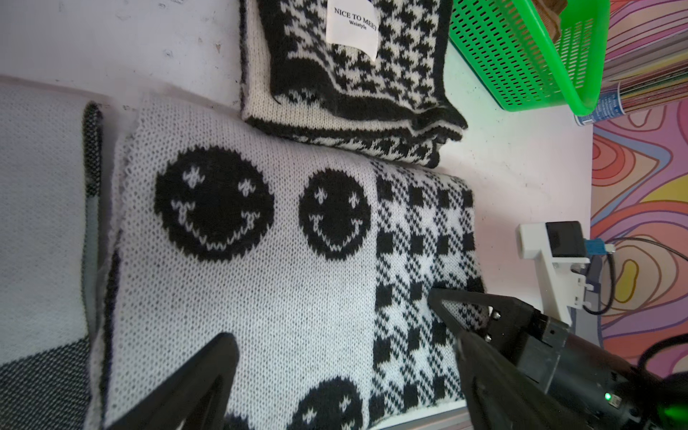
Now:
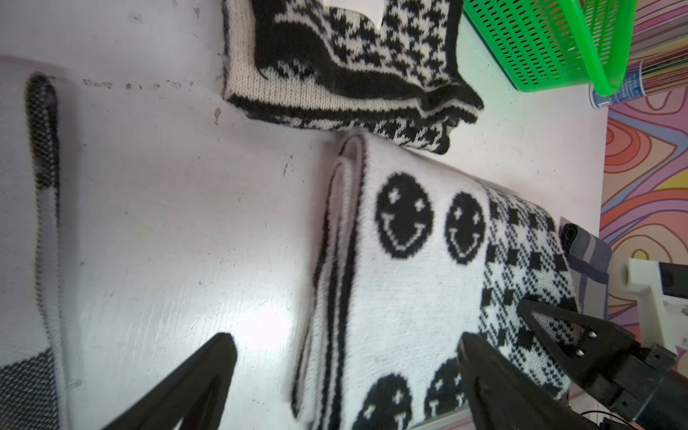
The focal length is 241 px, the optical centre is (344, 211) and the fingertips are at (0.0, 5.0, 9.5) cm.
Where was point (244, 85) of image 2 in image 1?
[260, 108]
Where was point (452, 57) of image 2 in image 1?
[440, 83]
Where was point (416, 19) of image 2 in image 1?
[407, 51]
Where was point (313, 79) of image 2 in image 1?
[318, 104]
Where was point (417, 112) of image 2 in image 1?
[408, 131]
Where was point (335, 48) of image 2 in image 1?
[336, 78]
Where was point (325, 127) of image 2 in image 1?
[328, 143]
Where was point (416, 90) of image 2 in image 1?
[407, 113]
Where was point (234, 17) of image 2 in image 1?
[253, 53]
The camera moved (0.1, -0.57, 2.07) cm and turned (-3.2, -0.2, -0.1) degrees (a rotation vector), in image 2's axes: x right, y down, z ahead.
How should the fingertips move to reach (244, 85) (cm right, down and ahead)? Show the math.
In image 1: (260, 108)
Lens distortion: small
Corrected for the turn = (260, 108) rotated by (3.2, 0.2, 0.1) degrees = (259, 92)
Shift in x = 259 - 244 = 15 px
Pixels from centre = 259 - 344 = -85 px
Depth = (focal length × move right - pixels from centre × move ahead) / shift = (241 × 0.1 - (-85) × 2.07) / 15 = (24.1 - (-175.95)) / 15 = 200.05 / 15 = 13.3 cm
Right of the camera ≈ -5.5 cm
Down from the camera ≈ -6.5 cm
From the fingertips = (right, down, depth) - fingertips = (-5.5, -6.5, 13.3) - (0.0, 5.0, 9.5) = (-5.5, -11.5, 3.8) cm
Between the fingers? no
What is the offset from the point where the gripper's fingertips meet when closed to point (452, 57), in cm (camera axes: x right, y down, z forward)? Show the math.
In image 1: (440, 83)
Lens distortion: small
Corrected for the turn = (440, 83) rotated by (3.2, 0.2, 0.1) degrees = (444, 65)
Shift in x = 444 - 452 = -8 px, too small to triangulate
Depth by eye ≈ 22.1 cm
Right of the camera ≈ 10.0 cm
Down from the camera ≈ -13.3 cm
From the fingertips = (right, down, depth) - fingertips = (10.0, -13.3, 22.1) - (0.0, 5.0, 9.5) = (10.0, -18.3, 12.6) cm
Between the fingers? no
